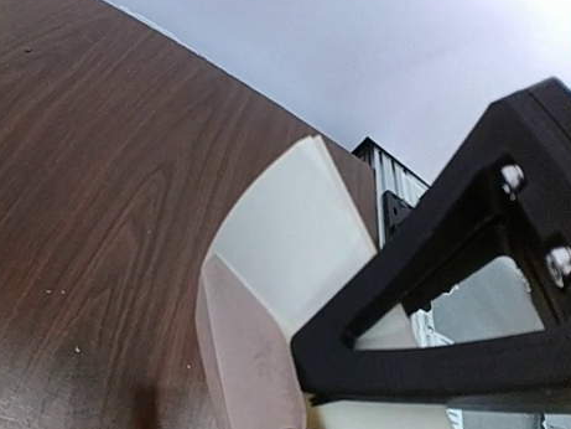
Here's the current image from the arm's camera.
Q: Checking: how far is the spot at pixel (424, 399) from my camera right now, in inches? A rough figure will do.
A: 3 inches
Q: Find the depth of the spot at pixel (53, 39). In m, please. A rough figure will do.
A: 0.41 metres
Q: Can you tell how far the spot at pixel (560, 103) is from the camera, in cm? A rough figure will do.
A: 7 centimetres
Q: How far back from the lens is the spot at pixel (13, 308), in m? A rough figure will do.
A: 0.23 metres
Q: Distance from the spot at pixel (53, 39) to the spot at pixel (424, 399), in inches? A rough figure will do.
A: 20 inches
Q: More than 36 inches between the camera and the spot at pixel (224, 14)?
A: no
